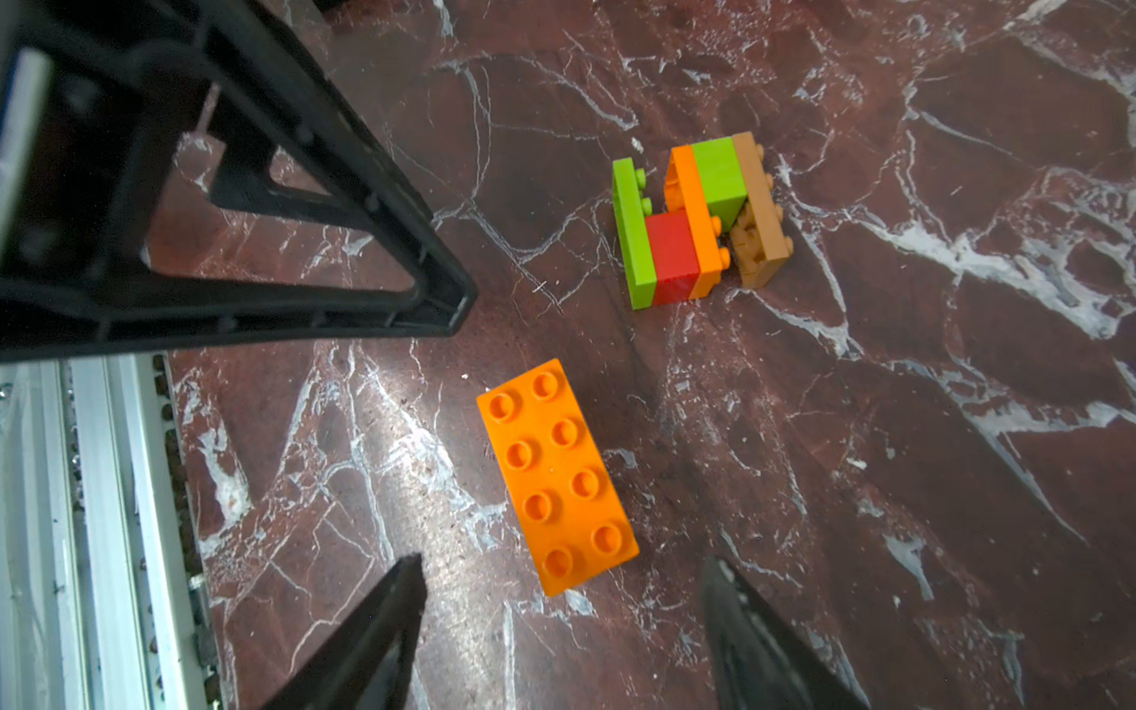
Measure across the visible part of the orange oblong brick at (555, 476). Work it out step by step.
True size ≈ 3.2 cm
Edges: (510, 496), (601, 457)
Apparent size = √((601 − 510)² + (496 − 457)²) = 99 px
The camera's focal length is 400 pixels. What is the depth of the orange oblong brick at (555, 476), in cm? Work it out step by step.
Distance = focal length × true size ÷ apparent size = 400 × 3.2 ÷ 99 = 12.9 cm
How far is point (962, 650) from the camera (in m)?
0.16
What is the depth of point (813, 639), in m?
0.17
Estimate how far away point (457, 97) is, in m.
0.26
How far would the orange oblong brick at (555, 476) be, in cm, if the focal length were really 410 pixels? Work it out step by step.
Distance = focal length × true size ÷ apparent size = 410 × 3.2 ÷ 99 = 13.3 cm
